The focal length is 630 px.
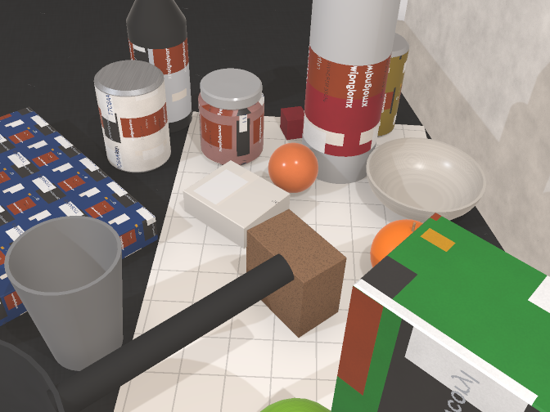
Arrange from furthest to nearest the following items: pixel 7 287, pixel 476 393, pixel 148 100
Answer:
1. pixel 148 100
2. pixel 7 287
3. pixel 476 393

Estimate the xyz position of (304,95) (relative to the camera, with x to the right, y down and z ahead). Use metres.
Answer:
(0.041, -0.156, 0.884)

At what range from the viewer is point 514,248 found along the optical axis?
1098 mm

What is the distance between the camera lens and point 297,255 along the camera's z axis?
0.539 metres

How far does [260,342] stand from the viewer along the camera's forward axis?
562 millimetres

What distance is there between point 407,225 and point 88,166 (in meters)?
0.349

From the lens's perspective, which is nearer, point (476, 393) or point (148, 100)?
point (476, 393)

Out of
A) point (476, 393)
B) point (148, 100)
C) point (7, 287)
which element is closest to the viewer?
point (476, 393)

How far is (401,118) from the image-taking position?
849 millimetres

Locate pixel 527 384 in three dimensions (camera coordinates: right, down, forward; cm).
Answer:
(8.6, 6.1, 20.9)

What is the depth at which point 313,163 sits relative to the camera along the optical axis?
69.0 centimetres

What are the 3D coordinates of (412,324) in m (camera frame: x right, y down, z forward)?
(0.051, 0.043, 0.228)

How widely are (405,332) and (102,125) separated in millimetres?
555

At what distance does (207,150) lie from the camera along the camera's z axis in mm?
743

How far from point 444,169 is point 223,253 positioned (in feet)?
0.935

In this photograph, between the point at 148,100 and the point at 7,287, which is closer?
the point at 7,287

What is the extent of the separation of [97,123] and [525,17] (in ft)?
2.245

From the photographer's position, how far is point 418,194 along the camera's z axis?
0.717 metres

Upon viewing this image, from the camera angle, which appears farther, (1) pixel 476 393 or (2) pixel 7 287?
(2) pixel 7 287

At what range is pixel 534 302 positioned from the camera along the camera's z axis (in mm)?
237

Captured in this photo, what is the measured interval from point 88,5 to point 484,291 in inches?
38.94

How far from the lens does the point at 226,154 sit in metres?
0.734

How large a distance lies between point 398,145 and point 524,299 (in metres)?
0.514
